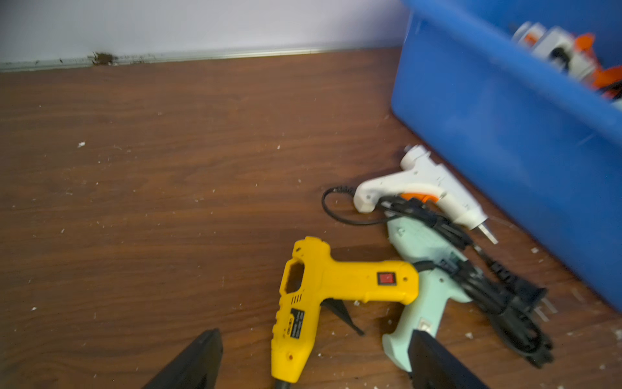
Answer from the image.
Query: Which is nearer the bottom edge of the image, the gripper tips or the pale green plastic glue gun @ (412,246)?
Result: The gripper tips.
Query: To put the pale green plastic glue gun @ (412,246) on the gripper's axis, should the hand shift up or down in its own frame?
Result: Down.
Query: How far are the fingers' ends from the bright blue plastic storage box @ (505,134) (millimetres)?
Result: About 226 mm.
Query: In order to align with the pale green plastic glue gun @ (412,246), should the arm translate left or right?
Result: Right.
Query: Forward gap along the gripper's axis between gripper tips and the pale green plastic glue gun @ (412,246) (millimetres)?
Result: About 105 mm.
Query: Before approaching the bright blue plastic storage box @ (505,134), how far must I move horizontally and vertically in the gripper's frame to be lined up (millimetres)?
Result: Right 171 mm / up 58 mm.
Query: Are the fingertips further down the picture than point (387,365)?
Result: No.
